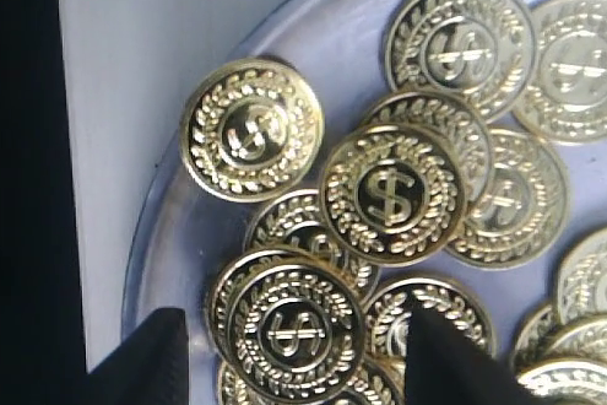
From the look of it, the single coin seen at [254, 131] is 141 millimetres from the camera.
The physical width of the single coin seen at [254, 131] comes out to 34 millimetres.
In this image, the depth of the gold coin seen at [298, 329] is roughly 147 millimetres.
